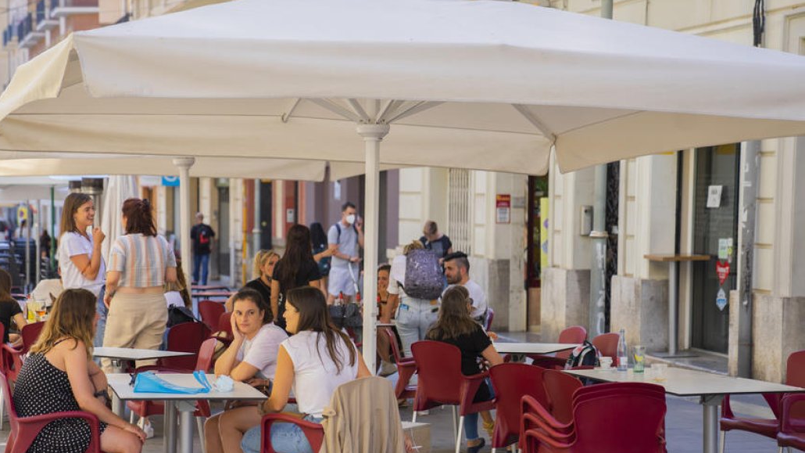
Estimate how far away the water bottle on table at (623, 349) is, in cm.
771.5
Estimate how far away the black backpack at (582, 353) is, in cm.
811.7
